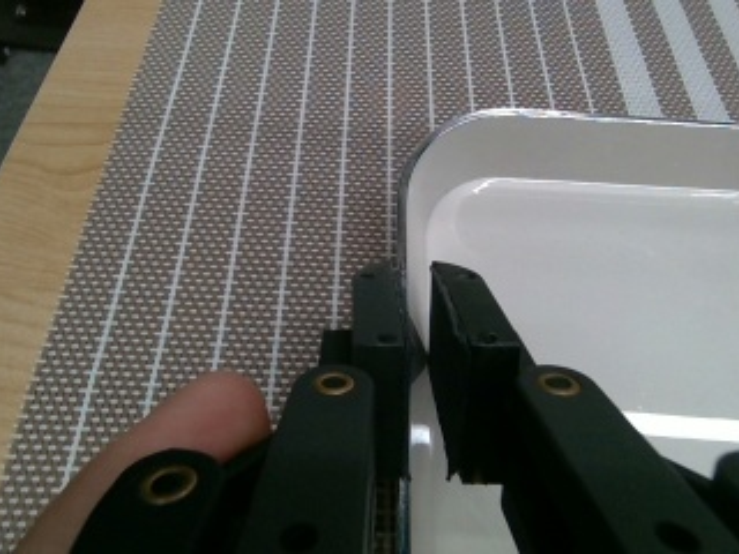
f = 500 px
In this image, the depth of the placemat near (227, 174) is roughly 13.5 centimetres.
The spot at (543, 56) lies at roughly 16.7 centimetres from the camera.
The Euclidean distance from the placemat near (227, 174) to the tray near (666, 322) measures 11.2 centimetres.
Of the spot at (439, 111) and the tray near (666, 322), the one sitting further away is the spot at (439, 111).
